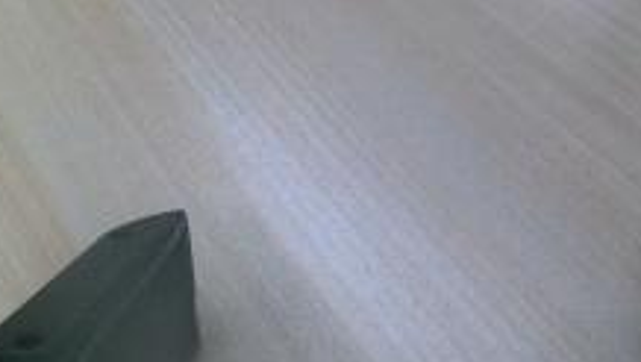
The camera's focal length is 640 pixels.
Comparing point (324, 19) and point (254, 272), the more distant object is point (324, 19).
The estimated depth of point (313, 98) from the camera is 12.8 centimetres.
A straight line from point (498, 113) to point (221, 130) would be 5.4 centimetres long.
